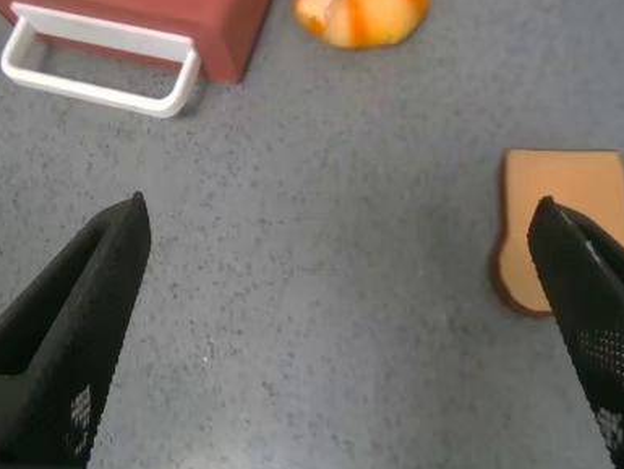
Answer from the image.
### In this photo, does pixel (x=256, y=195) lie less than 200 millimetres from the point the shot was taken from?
No.

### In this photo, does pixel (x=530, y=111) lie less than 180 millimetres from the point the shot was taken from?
No.

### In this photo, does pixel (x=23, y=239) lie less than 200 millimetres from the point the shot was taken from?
No.

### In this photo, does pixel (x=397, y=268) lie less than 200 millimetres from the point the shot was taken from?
No.

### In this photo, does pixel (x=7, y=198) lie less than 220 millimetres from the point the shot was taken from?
No.

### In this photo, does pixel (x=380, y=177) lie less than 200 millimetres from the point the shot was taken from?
No.

